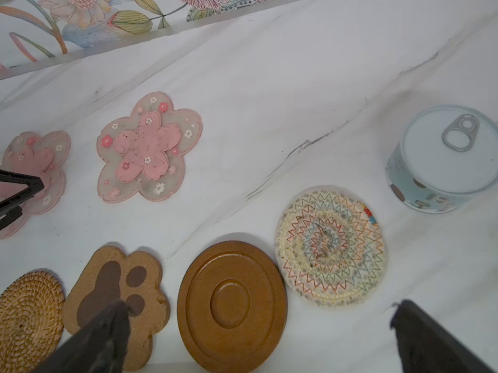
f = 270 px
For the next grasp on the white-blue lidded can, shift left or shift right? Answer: Right
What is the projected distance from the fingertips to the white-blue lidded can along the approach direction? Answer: 12.9 centimetres
